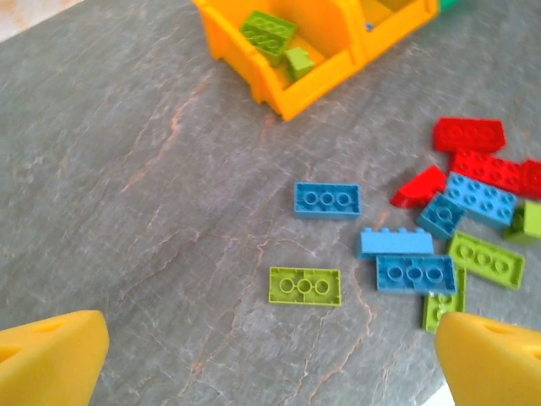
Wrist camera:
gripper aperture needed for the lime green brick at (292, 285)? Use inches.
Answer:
1.3 inches
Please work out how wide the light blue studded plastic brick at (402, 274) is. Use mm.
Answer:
33 millimeters
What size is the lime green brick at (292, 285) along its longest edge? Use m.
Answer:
0.066 meters
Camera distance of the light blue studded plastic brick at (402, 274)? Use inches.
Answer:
11.6 inches
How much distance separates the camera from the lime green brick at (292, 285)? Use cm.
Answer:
31.6 centimeters
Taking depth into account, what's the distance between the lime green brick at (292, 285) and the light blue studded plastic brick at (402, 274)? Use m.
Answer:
0.100 meters
